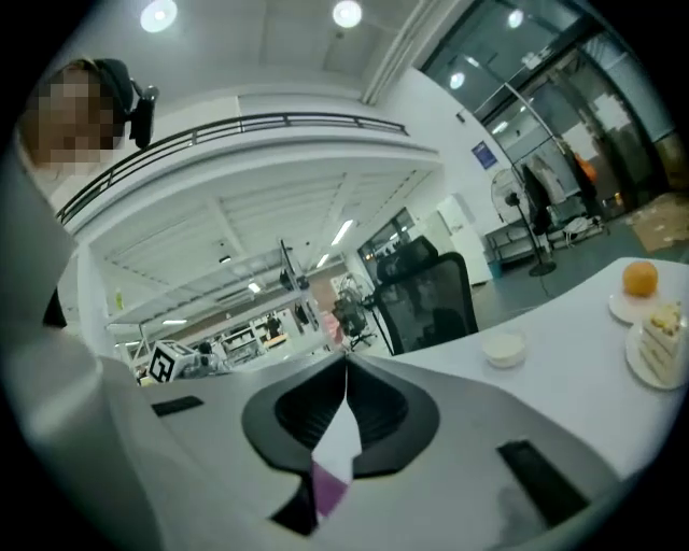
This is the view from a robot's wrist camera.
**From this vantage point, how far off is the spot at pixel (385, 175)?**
308.5cm

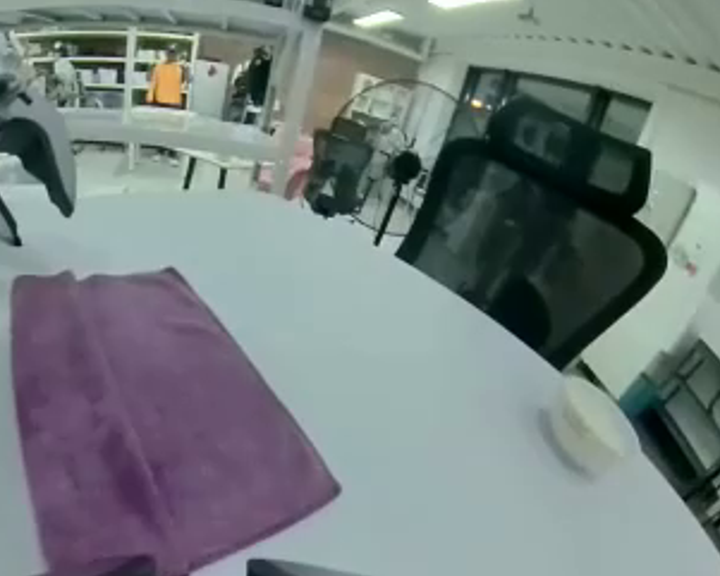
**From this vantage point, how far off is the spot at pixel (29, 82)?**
20.0cm

